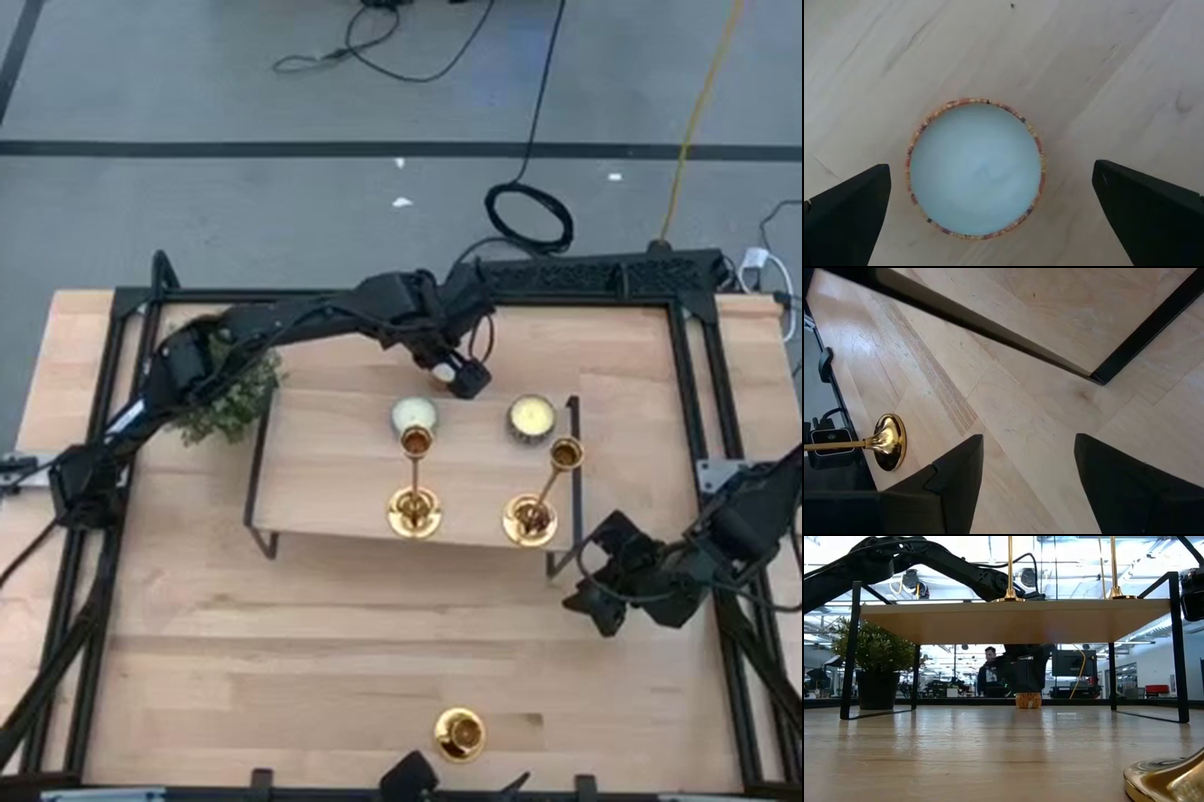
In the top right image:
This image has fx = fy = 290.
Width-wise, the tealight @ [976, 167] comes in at 6 centimetres.
